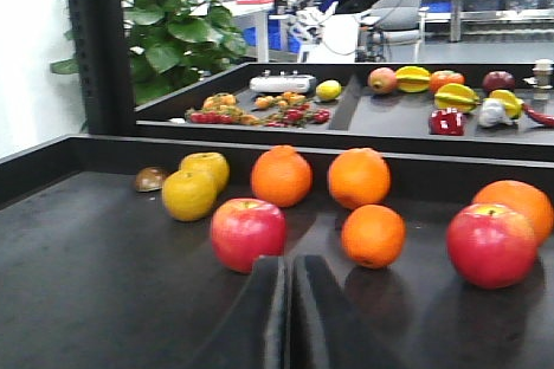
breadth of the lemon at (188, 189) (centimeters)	8
